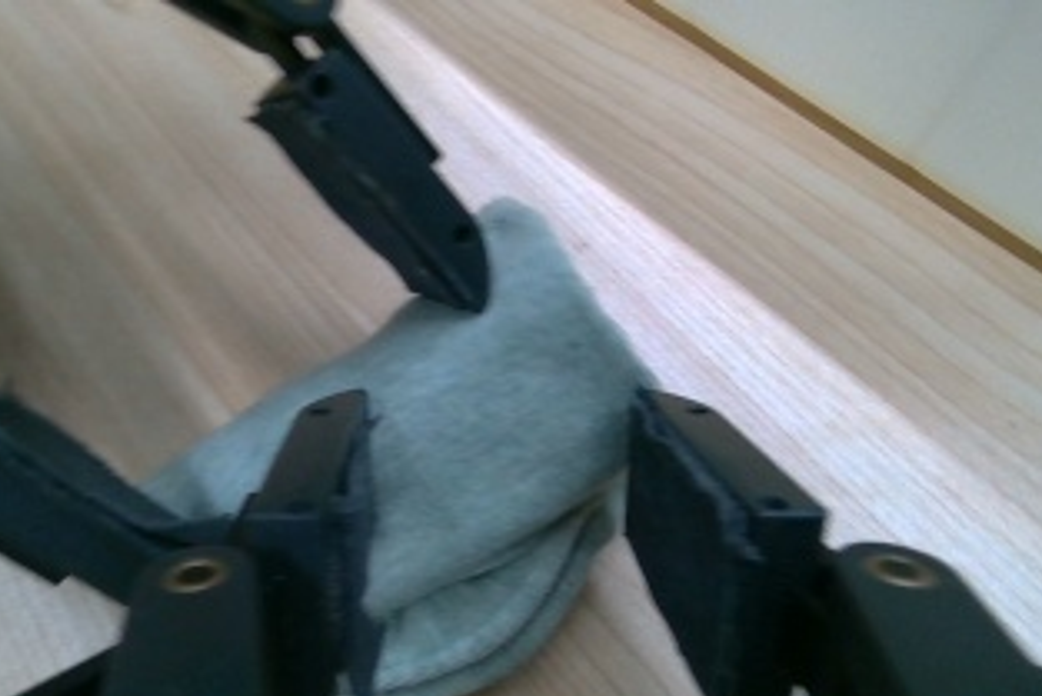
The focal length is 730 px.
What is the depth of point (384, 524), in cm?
9.2
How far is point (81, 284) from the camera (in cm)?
15.5
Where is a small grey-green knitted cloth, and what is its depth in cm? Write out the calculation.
Position in the image: (501, 387)
Endpoints: (347, 356), (559, 617)
Size in pixels = sqrt((559 - 347)^2 + (617 - 356)^2) = 336 px
Real size ≈ 4.8 cm
Distance = focal length * real size / size in pixels = 730 * 4.8 / 336 = 10.4 cm
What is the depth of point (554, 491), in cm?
9.1
